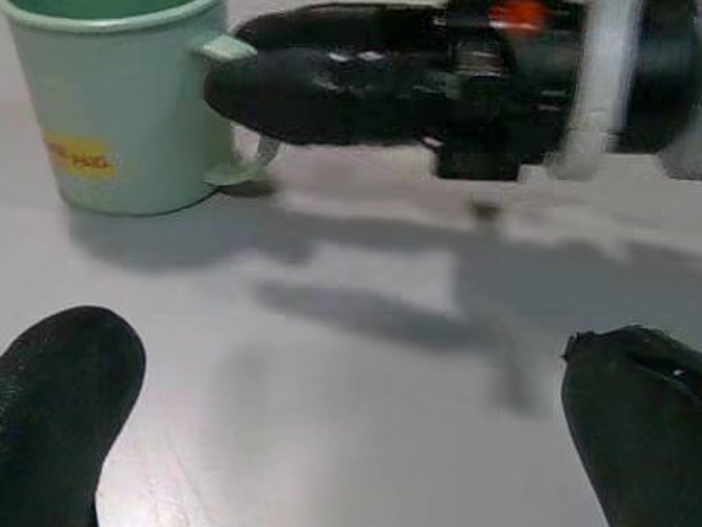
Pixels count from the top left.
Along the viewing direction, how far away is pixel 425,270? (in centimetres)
25.7 centimetres
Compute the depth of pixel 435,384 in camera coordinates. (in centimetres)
22.0 centimetres
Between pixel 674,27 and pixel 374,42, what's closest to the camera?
pixel 674,27
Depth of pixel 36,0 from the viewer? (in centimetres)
24.5 centimetres
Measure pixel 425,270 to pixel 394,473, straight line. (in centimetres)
8.5 centimetres
